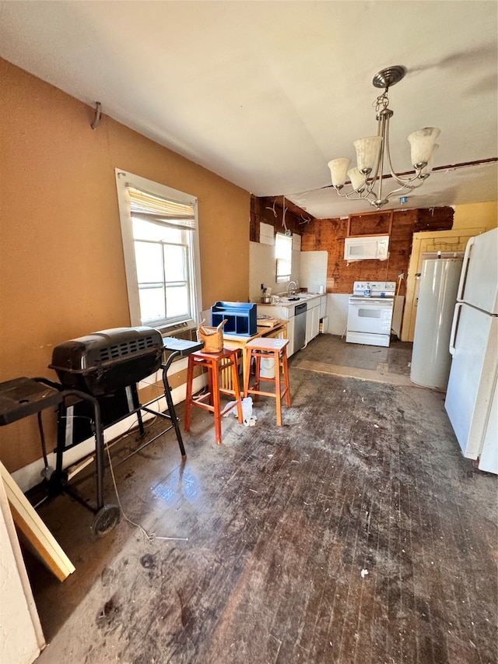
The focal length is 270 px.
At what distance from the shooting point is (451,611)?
1118mm

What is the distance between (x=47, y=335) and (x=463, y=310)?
321cm

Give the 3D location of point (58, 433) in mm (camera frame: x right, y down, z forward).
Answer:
(-1129, 605, 1579)

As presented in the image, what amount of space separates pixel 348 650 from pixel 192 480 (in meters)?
1.12

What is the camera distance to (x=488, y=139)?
2.20 meters

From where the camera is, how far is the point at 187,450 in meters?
2.11

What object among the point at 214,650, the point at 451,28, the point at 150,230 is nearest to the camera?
the point at 214,650

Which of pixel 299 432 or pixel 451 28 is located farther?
pixel 299 432

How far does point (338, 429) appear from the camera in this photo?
7.86 ft

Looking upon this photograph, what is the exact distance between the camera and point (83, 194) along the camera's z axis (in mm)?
1763

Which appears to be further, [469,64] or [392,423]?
[392,423]

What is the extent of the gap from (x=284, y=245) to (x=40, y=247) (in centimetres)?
403

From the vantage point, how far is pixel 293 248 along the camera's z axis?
5.39m

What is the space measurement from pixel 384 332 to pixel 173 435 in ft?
13.5

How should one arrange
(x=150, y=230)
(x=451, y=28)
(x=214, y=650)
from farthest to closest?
(x=150, y=230), (x=451, y=28), (x=214, y=650)

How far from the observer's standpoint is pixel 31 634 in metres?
0.94

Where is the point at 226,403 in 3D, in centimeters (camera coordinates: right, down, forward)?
(-24, 77, 287)

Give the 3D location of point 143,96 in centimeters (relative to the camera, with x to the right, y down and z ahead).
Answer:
(-65, -144, 163)

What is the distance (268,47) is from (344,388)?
3005 mm

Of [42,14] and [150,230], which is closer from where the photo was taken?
[42,14]

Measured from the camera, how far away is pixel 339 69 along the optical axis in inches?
56.1

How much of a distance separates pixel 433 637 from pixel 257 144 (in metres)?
3.11

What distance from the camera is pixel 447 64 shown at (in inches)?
54.7
